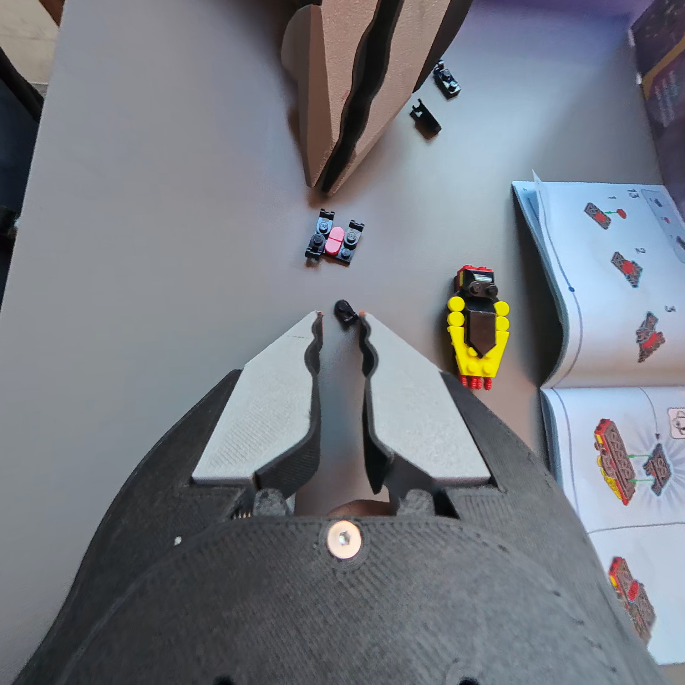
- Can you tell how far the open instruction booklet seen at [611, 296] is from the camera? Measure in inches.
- 5.7 in.
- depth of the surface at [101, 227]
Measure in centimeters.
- 15.3 cm.
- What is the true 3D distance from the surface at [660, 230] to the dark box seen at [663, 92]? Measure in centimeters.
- My estimate is 9.5 cm.
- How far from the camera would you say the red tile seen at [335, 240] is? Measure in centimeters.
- The depth is 15.6 cm.
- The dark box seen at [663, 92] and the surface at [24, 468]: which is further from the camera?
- That's the dark box seen at [663, 92].
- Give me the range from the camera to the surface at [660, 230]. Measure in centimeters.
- Looks like 16.7 cm.
